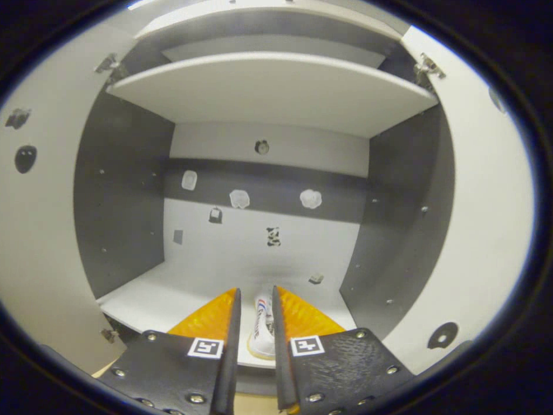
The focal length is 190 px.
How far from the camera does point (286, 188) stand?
1.354 feet

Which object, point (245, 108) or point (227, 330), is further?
point (245, 108)

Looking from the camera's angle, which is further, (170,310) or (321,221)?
(321,221)

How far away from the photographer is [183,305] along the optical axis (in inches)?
11.10

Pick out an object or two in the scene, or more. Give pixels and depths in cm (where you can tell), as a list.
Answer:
- shelf (154, 295): 28.1 cm
- shoe (262, 332)

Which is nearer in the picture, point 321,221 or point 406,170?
point 406,170

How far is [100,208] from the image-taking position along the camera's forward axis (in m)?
0.210

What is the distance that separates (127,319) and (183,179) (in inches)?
14.80

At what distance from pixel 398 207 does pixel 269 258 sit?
302 millimetres

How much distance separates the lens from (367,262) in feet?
1.080

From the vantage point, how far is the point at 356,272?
14.39 inches

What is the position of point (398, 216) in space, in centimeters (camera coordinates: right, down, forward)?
(19.5, 1.5, 25.5)

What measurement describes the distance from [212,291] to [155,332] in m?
0.334

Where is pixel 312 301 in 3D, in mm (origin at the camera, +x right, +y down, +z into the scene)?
(88, 239, 373)

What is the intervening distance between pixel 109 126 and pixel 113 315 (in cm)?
37.4

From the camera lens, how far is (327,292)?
41.7 centimetres

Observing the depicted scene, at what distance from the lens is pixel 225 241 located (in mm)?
425

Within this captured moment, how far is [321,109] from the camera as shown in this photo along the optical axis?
286mm
